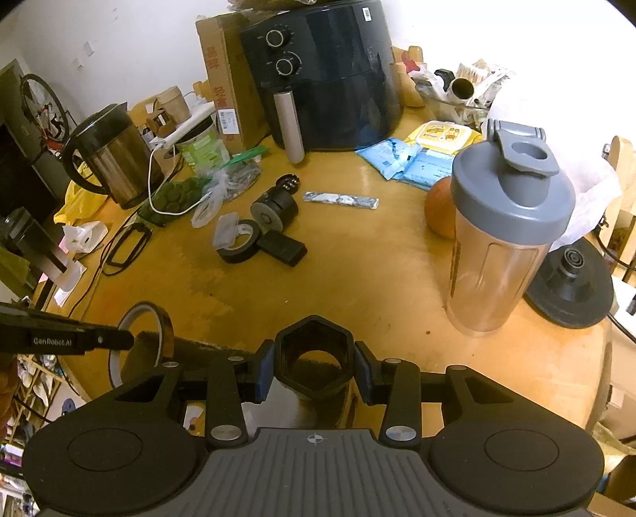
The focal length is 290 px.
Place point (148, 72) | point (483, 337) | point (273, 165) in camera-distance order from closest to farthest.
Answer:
point (483, 337), point (273, 165), point (148, 72)

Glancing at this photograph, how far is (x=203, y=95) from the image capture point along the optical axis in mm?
873

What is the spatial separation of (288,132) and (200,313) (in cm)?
31.6

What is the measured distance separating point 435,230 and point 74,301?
27.13 inches

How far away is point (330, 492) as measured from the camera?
0.128ft

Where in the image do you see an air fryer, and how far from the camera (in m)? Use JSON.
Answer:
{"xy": [326, 80], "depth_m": 0.411}

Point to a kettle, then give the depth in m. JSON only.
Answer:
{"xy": [107, 159], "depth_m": 0.554}

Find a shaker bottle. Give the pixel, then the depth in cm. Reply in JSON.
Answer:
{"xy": [501, 239], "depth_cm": 15.2}

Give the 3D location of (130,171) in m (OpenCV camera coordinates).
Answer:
(-0.457, -0.260, 0.607)

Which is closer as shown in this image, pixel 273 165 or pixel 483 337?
pixel 483 337

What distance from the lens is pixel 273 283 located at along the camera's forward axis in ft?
1.232

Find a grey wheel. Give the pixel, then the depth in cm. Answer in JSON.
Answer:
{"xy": [272, 213], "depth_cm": 39.0}

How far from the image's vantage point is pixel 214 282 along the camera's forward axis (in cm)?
40.3

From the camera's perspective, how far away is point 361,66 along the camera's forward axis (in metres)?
0.395

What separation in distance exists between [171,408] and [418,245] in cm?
34.1

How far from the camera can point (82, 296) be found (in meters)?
0.480

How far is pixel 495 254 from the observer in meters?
0.171

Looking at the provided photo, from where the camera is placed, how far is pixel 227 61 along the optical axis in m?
0.427

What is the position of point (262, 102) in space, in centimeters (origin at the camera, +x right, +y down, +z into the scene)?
(-10.1, -34.3, 51.1)

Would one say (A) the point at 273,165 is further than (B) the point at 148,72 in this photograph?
No

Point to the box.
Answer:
(207,352)

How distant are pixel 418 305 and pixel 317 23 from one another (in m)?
0.428

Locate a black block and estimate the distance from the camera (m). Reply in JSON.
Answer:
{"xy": [282, 249], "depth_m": 0.386}
